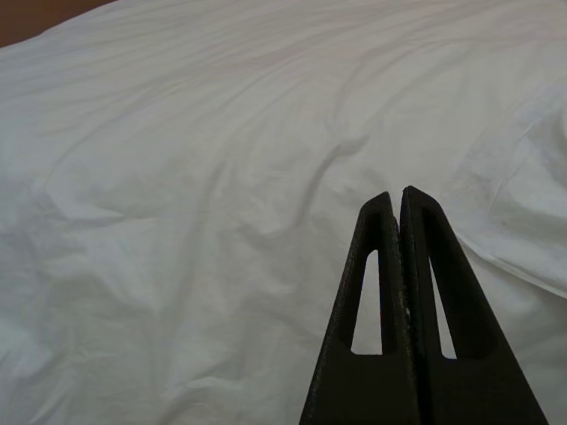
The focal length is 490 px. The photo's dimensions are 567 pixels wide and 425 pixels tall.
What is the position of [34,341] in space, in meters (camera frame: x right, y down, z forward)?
(-0.231, 0.122, 0.489)

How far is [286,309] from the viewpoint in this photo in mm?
457

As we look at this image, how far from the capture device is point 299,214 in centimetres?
44.2

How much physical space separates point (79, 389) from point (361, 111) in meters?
0.38

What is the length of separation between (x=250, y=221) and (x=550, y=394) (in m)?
0.31

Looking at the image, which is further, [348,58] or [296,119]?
[348,58]

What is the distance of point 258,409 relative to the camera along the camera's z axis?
0.47 meters

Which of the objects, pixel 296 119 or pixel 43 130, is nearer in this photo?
pixel 296 119

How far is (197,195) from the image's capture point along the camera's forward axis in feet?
1.54

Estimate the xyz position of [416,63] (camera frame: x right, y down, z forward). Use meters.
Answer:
(0.144, -0.160, 0.509)

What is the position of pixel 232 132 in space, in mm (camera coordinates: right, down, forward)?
(-47, -79, 491)

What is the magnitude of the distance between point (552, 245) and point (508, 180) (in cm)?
7.2

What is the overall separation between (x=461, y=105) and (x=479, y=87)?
3.1 cm

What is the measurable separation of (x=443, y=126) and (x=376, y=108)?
68 millimetres

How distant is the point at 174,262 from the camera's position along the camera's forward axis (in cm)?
45.9

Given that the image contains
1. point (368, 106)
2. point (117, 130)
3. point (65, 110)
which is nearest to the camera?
point (368, 106)

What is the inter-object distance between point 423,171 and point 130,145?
0.29m

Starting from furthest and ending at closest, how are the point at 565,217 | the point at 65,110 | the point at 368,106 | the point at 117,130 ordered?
the point at 65,110 → the point at 117,130 → the point at 368,106 → the point at 565,217

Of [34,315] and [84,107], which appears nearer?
[34,315]

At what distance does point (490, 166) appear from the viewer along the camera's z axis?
1.357ft

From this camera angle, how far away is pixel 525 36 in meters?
0.50

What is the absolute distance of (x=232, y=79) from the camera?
0.57 m

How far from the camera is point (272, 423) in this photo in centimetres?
47.6
